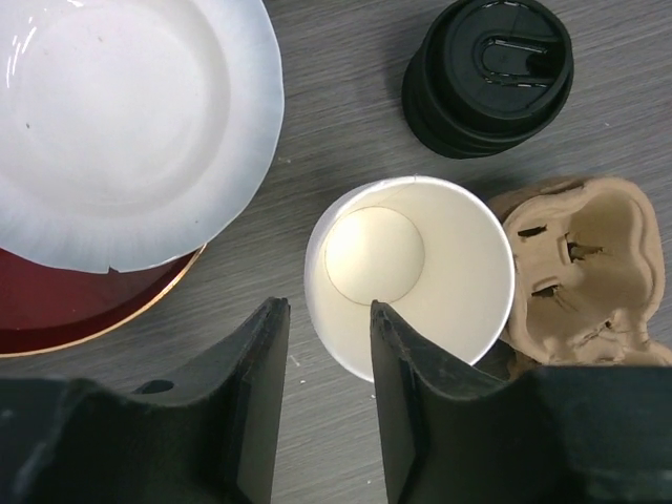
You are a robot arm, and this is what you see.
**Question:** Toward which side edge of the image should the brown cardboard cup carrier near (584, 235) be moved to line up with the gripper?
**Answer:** left

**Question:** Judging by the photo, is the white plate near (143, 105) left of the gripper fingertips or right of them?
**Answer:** left

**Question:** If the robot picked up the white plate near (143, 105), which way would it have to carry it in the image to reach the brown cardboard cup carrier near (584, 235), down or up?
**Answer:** down

